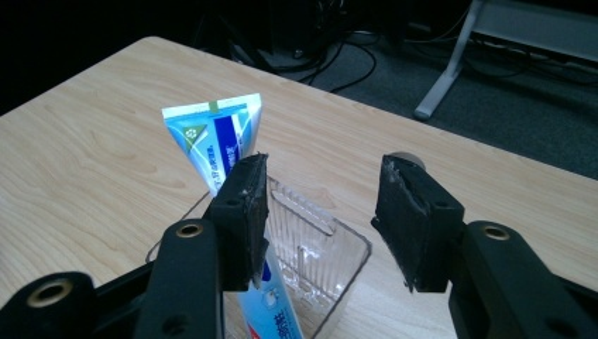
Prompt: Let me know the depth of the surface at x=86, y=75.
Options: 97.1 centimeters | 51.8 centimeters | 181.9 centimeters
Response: 51.8 centimeters

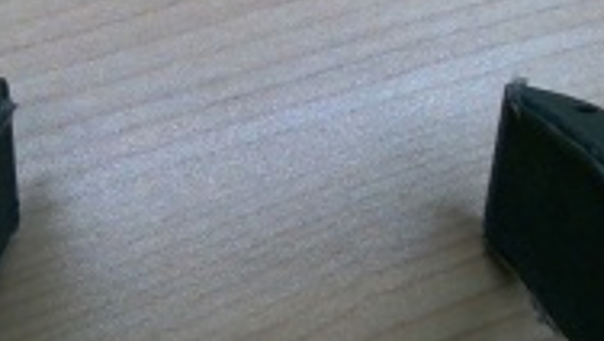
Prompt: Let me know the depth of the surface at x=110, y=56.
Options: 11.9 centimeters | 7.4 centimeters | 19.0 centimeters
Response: 11.9 centimeters

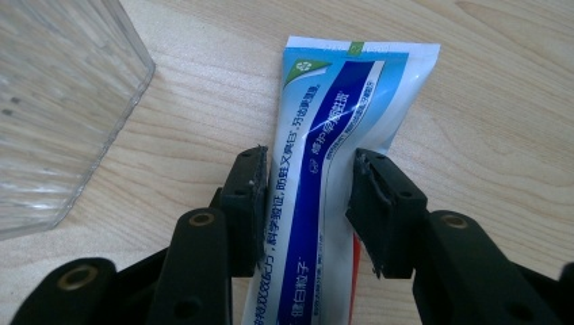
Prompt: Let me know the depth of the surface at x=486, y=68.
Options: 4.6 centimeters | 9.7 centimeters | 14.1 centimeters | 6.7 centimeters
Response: 14.1 centimeters

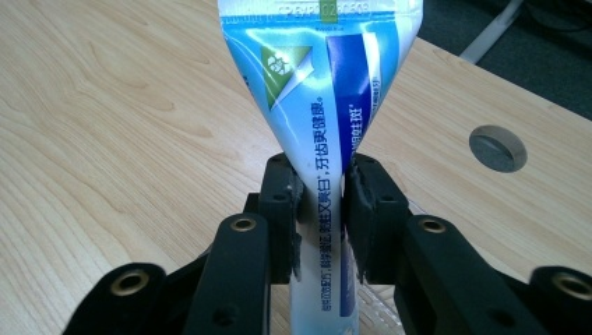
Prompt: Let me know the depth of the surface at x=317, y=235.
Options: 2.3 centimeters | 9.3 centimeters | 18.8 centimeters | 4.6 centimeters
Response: 9.3 centimeters

